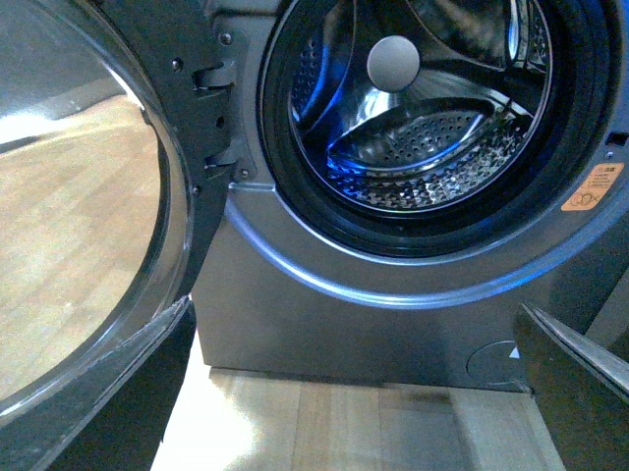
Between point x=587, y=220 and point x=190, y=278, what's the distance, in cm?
The real-world distance between point x=587, y=220 and point x=190, y=278 is approximately 47 cm.
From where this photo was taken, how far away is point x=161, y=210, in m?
Relative to the camera, point x=161, y=210 sits at a depth of 0.36 m.
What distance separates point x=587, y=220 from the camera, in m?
From where the picture was taken, point x=587, y=220 is about 0.47 m away.
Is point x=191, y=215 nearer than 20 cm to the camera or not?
no
